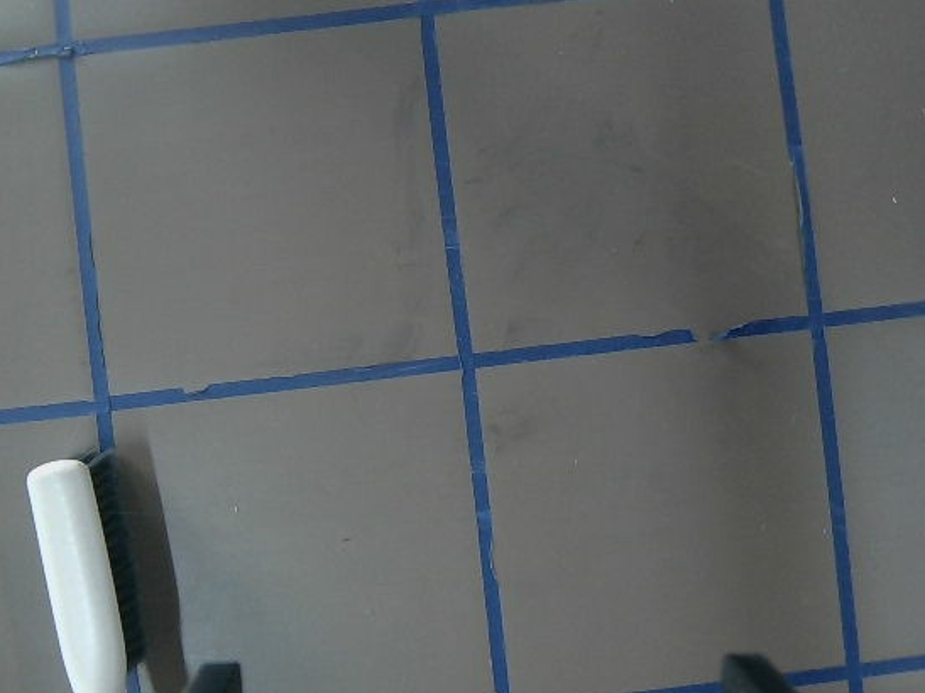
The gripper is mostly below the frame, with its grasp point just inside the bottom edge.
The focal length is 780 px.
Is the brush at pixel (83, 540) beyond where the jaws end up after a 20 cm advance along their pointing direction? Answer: yep
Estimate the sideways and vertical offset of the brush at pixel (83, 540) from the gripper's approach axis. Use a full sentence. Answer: The in-plane displacement from the gripper axis to the brush at pixel (83, 540) amounts to 21.5 cm to the left and 5.9 cm down.
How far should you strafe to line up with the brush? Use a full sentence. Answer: The TCP must translate sideways to align with the brush, by 21.5 cm to the left.
